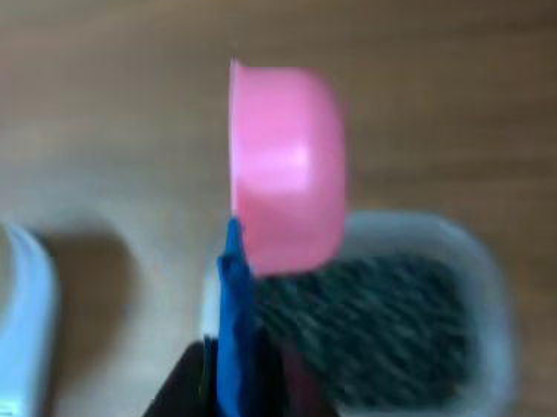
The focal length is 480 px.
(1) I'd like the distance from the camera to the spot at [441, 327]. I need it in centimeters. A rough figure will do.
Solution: 29 cm
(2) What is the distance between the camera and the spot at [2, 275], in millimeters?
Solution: 356 mm
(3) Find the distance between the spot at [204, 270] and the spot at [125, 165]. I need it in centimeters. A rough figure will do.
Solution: 13 cm
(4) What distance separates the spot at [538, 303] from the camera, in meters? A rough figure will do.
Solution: 0.30 m
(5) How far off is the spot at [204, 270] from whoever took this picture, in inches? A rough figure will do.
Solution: 15 in
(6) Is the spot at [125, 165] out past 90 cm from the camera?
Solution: No
